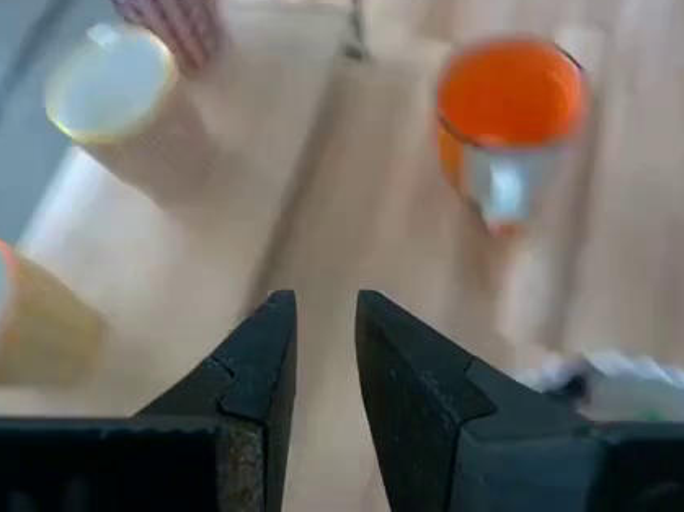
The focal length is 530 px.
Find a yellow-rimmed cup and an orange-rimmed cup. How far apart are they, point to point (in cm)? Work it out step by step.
Yellow-rimmed cup: at (119, 105), depth ≈ 32.7 cm
Orange-rimmed cup: at (511, 87), depth ≈ 34.5 cm
Offset in the image plane ≈ 25.2 cm
Depth offset = 34.5 - 32.7 = 1.8 cm
Distance = sqrt(offset in the image plane^2 + depth offset^2) = sqrt(25.2^2 + 1.8^2) = 25.3 cm
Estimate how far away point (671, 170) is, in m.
0.377
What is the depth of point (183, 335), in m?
0.361
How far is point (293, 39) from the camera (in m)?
0.454
